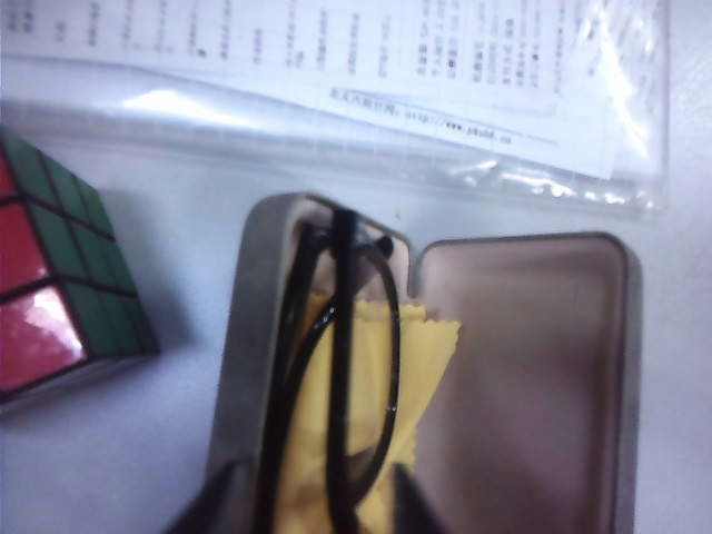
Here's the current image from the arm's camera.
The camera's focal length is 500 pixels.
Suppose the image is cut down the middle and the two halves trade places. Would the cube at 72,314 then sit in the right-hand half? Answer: yes
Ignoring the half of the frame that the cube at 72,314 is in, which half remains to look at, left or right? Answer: right
